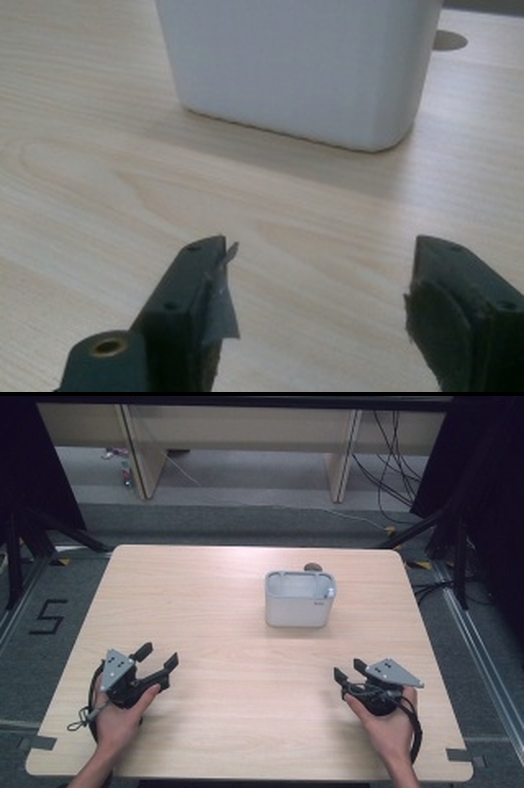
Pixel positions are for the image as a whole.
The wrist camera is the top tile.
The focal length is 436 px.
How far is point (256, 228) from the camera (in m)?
0.194
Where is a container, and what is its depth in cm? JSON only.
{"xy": [299, 64], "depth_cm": 21.1}
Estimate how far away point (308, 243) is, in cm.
18.6
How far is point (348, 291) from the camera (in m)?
0.166
